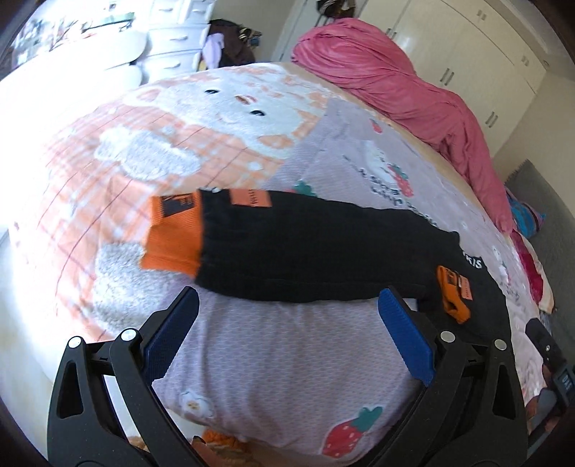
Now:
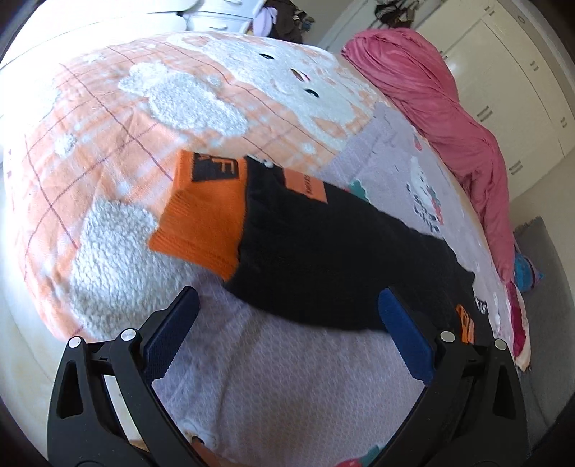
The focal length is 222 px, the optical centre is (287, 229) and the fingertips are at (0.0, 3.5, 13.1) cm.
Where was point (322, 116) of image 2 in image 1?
[267, 132]
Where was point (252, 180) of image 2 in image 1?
[204, 205]
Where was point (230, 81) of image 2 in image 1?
[182, 126]
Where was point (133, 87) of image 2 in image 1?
[107, 155]
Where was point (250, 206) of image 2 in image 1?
[204, 224]
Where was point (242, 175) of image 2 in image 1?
[197, 204]
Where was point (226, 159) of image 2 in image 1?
[184, 195]
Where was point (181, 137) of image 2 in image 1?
[150, 187]
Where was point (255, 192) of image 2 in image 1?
[206, 214]
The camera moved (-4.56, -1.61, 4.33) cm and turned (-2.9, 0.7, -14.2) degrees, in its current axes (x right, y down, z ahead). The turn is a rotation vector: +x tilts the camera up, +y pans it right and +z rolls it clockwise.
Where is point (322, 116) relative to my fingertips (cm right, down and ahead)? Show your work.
In image 1: (267, 132)
Lens distortion: too large to triangulate
Depth by eye ≈ 29.1 cm
Right of the camera ≈ 5.1 cm
Down from the camera ≈ -16.5 cm
Offset = (right, down, depth) - fingertips = (5.1, -16.5, 29.1) - (0.0, 3.5, 13.1) = (5.1, -20.0, 16.0) cm
Between the fingers? no
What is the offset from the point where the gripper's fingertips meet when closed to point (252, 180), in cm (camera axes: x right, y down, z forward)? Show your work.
In image 1: (204, 205)
Lens distortion: too large to triangulate
Depth by eye ≈ 14.8 cm
Right of the camera = (x - centre x) * depth / focal length = (252 - 287) * 14.8 / 222 = -2.3 cm
Down from the camera = (y - centre y) * depth / focal length = (180 - 229) * 14.8 / 222 = -3.3 cm
Offset = (right, down, depth) - fingertips = (-2.3, -3.3, 14.8) - (0.0, 3.5, 13.1) = (-2.3, -6.8, 1.7) cm
Between the fingers? no
